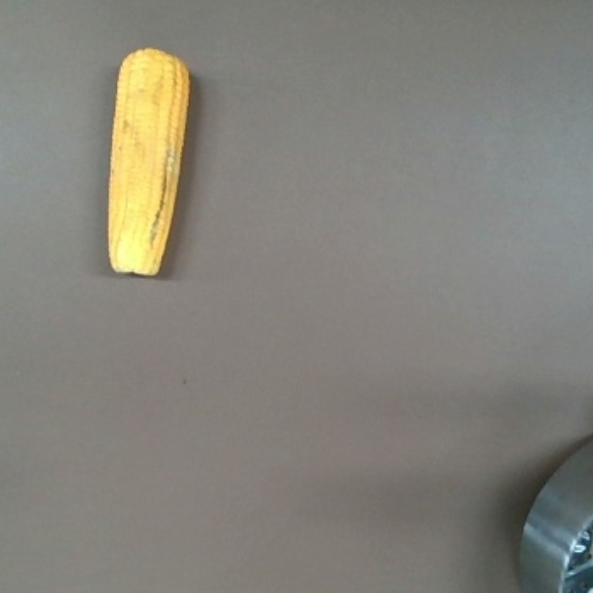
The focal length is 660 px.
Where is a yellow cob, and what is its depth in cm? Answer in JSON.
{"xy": [153, 79], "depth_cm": 44.5}
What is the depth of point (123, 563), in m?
0.570
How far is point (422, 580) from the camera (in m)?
0.586
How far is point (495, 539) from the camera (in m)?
0.580
